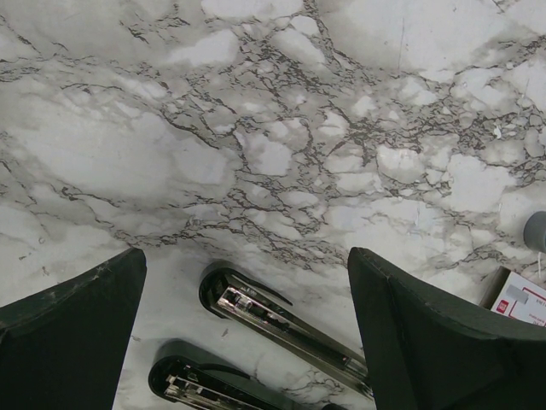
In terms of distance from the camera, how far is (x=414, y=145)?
0.256 m

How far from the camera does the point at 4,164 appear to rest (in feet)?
0.624

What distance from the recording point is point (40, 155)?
194 mm

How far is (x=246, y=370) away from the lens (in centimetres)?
25.0

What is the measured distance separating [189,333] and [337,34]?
209 mm

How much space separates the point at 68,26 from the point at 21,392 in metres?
0.184

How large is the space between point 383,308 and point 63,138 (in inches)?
7.17

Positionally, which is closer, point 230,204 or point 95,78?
point 95,78

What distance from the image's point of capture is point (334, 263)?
0.835 ft

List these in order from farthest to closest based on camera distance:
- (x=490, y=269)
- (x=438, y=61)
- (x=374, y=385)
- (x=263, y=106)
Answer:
(x=490, y=269)
(x=438, y=61)
(x=263, y=106)
(x=374, y=385)

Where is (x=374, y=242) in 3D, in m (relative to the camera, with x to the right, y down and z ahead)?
(0.071, 0.026, 0.260)

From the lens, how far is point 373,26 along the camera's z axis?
0.233m

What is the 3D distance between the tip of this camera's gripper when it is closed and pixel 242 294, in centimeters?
6.7

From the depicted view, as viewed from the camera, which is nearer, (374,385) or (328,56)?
(374,385)

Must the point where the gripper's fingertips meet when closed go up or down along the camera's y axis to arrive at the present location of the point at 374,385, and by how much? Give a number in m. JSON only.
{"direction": "down", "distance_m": 0.038}

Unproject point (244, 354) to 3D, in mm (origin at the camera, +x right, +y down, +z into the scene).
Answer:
(-19, 101, 248)

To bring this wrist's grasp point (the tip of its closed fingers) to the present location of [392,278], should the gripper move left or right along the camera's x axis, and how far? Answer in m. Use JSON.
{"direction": "right", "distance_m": 0.045}

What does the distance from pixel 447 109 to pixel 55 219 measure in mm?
260

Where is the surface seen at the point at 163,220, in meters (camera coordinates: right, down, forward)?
(-0.065, 0.009, 0.218)

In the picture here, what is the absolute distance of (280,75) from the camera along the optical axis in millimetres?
222

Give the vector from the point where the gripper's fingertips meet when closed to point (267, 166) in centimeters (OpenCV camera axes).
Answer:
(0.6, -4.5, 8.1)

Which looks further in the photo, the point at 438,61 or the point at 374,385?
the point at 438,61

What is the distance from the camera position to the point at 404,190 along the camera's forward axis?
26.0 centimetres

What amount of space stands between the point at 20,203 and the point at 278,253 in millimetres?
151

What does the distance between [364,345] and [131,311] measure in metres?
0.083

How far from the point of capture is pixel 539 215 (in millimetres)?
293

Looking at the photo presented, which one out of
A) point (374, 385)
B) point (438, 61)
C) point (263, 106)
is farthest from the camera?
point (438, 61)
